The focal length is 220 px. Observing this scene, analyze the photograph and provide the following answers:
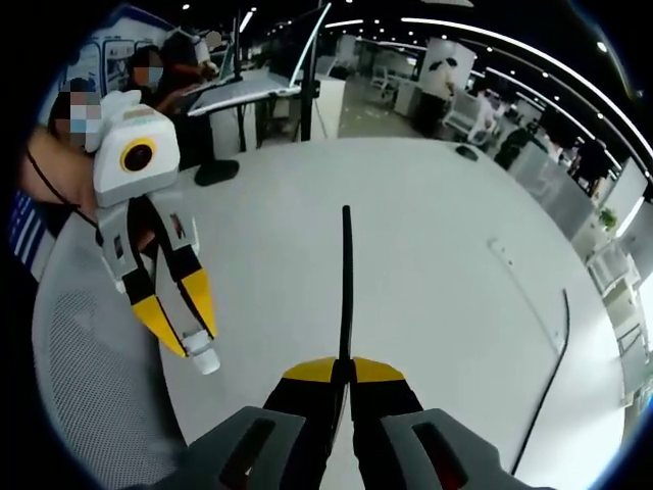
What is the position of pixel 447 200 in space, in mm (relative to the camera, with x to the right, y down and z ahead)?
(248, -119, 430)

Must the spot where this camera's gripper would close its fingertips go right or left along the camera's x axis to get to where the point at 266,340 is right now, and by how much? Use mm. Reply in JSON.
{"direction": "left", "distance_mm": 81}

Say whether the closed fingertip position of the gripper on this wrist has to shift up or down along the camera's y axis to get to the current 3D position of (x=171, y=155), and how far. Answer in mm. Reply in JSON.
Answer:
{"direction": "up", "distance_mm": 135}

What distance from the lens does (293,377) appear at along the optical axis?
0.255ft

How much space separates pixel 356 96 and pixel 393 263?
4.467m

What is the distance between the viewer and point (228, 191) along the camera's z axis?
0.358 metres

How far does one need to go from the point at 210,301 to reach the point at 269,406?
0.101 meters

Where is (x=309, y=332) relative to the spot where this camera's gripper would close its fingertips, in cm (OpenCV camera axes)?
(-3.4, 2.6, 10.4)

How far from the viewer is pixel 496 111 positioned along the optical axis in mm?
1889

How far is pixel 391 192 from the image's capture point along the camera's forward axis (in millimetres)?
411

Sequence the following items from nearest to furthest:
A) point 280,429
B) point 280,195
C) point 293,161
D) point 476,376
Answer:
point 280,429 < point 476,376 < point 280,195 < point 293,161

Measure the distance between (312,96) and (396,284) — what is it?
565 millimetres

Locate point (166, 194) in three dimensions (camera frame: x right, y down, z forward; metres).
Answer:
(-0.138, -0.048, 0.131)

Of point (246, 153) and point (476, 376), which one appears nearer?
point (476, 376)

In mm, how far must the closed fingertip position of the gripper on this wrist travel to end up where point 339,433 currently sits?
126

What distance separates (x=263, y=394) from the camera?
7.04 inches

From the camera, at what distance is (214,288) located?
0.243 metres

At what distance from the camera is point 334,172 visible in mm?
430

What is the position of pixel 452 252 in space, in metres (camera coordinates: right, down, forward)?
(0.199, -0.002, 0.333)

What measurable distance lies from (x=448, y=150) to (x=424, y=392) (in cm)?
76.6

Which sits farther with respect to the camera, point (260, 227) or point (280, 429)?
point (260, 227)

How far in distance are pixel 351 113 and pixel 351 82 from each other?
195.7 centimetres

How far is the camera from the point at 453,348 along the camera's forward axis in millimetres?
230

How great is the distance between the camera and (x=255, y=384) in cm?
18.4

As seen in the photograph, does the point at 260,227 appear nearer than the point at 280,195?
Yes

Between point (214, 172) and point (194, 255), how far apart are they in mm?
314

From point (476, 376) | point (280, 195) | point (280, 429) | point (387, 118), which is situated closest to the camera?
point (280, 429)
